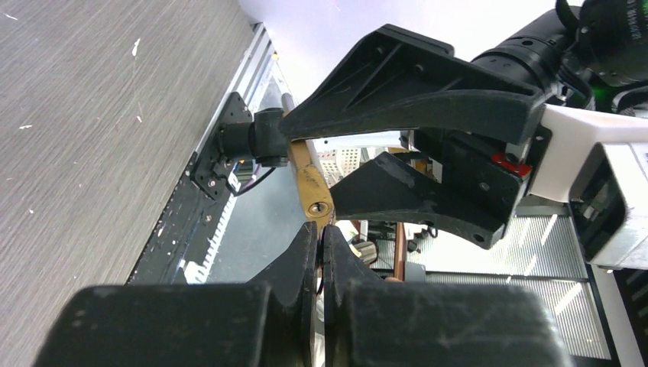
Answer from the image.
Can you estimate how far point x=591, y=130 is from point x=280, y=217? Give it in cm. Approximately 66.3 cm.
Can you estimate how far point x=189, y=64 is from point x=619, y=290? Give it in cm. Approximately 416.6 cm.
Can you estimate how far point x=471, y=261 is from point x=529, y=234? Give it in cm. Approximately 74.2 cm.
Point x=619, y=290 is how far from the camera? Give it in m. Estimated at 3.113 m.
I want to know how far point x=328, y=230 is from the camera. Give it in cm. Point x=328, y=230 sits about 12.3 cm away.
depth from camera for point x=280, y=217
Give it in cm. Around 75.9 cm.
